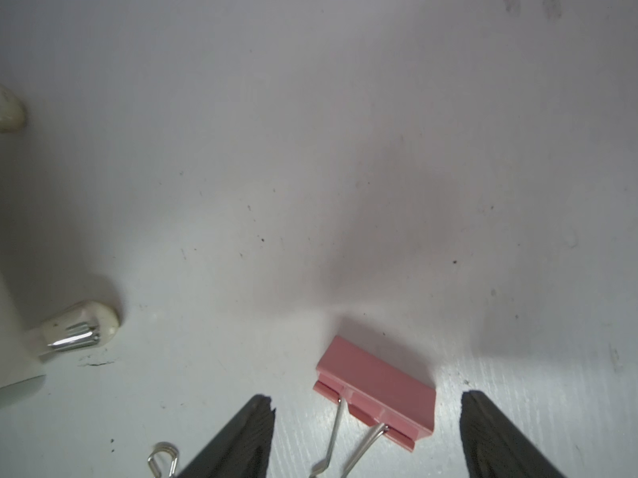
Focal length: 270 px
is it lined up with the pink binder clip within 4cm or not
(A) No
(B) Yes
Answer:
B
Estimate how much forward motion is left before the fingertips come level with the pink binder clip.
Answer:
1.0cm
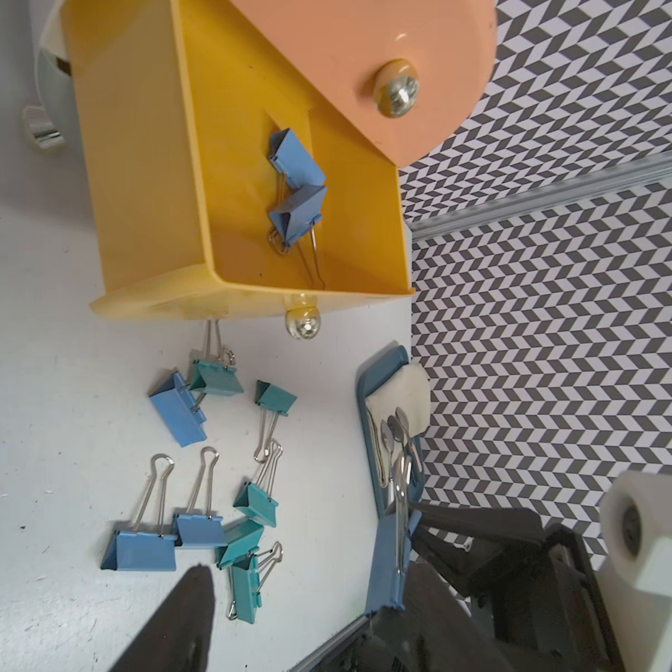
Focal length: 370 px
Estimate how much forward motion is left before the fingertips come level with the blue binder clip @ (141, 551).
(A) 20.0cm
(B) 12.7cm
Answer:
B
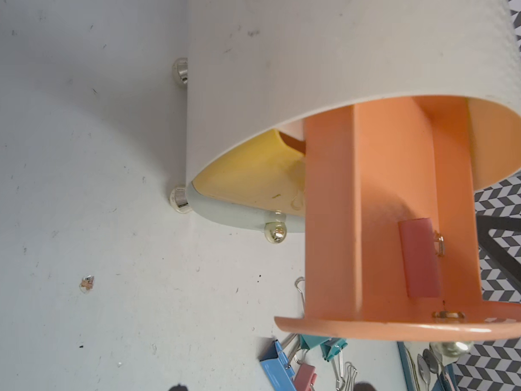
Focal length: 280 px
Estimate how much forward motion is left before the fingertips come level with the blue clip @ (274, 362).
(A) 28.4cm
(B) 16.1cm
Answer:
B
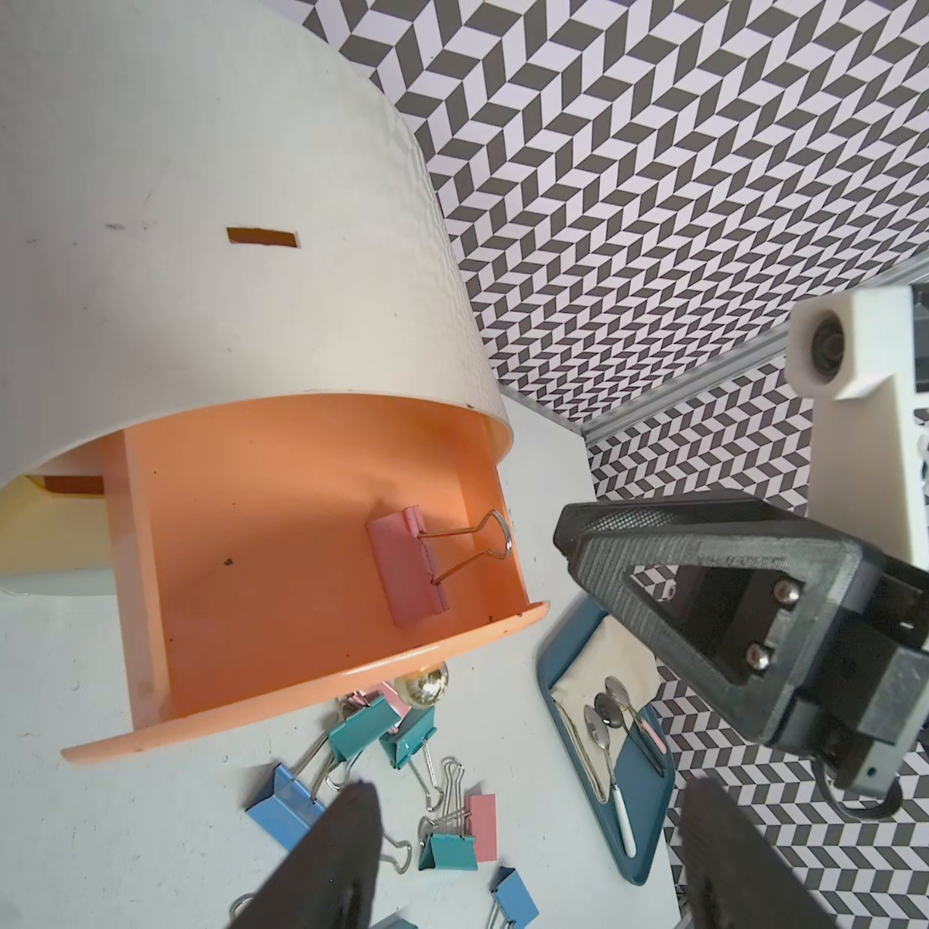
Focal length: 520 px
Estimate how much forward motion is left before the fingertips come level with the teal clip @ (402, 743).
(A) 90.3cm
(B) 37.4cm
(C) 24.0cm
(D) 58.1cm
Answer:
C
